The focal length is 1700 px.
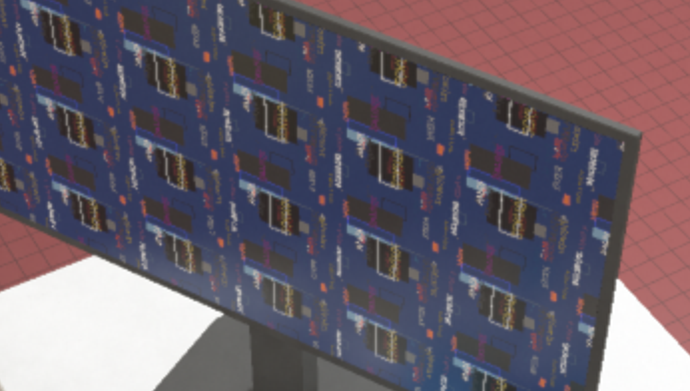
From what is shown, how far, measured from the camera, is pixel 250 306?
1.475 meters

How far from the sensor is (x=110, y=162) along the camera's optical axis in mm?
1451

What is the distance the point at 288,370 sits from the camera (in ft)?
5.003

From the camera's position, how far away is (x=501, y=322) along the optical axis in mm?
1310

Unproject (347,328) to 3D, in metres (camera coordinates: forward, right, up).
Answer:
(1.420, 0.002, -0.111)

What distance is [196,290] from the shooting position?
1.504m

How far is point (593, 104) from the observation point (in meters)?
2.938

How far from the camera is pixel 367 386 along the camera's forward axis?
1583 millimetres

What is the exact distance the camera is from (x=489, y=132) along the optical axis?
1189 mm

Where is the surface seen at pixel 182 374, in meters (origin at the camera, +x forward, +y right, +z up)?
(1.594, -0.152, -0.167)

